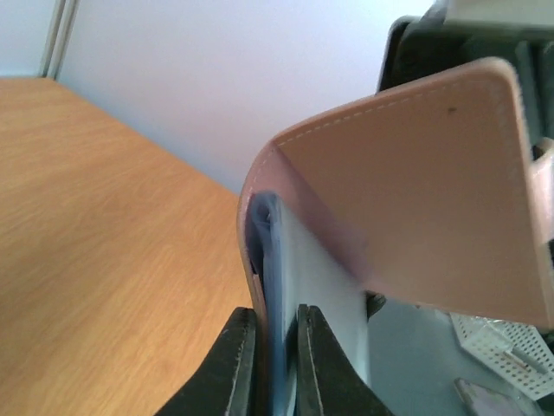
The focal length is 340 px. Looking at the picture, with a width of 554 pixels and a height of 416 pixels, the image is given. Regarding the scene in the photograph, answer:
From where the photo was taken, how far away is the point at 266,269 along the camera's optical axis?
0.091 metres

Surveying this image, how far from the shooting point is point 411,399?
1.732 feet

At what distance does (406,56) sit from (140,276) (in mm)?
414

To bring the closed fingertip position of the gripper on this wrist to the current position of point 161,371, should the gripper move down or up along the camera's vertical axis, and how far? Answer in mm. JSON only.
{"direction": "down", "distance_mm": 144}

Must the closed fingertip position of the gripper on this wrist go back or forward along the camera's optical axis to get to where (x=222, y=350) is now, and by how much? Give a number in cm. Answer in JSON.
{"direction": "back", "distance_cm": 2.5}

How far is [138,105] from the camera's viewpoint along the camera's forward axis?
2.557ft

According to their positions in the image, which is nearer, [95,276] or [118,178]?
[95,276]

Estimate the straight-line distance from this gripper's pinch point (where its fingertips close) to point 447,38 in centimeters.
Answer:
12.8

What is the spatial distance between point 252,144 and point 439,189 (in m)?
0.677

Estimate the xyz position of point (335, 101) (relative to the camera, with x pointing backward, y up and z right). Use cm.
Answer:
(-70.6, 21.6, 12.8)

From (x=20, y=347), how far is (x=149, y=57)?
626mm

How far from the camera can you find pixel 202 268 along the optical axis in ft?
1.717

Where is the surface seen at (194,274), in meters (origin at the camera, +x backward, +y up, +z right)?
(-0.504, -0.102, -0.119)

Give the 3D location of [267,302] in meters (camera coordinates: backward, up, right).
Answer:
(-0.087, -0.025, -0.002)

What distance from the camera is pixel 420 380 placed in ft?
1.898

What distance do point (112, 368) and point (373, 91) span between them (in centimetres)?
63.8

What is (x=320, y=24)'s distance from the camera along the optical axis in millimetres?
656

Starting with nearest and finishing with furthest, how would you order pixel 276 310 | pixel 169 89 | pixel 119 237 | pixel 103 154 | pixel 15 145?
1. pixel 276 310
2. pixel 119 237
3. pixel 15 145
4. pixel 103 154
5. pixel 169 89

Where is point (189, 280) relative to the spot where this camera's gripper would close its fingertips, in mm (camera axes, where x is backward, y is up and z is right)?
(-393, -74, -124)

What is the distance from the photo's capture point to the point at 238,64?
0.710 m

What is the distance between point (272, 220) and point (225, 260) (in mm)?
487

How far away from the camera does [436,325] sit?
2.536 ft

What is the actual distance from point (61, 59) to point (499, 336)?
113.3 centimetres

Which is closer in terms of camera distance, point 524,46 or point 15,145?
point 524,46

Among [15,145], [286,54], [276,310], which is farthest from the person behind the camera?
[286,54]

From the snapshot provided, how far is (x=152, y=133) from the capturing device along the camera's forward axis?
31.33 inches

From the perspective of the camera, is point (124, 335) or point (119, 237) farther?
point (119, 237)
